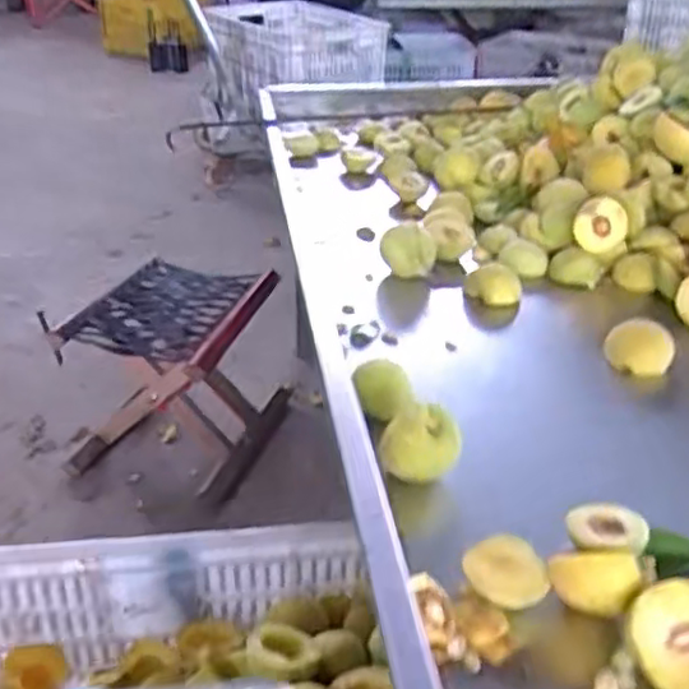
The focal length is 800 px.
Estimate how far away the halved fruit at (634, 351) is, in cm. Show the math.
Edge pixels: (602, 347), (675, 347)
Real span ~ 7.0 cm
Span in the image = 675 - 602 = 73 px
Distance = focal length * real span / span in the image = 800 * 7.0 / 73 = 76.7 cm
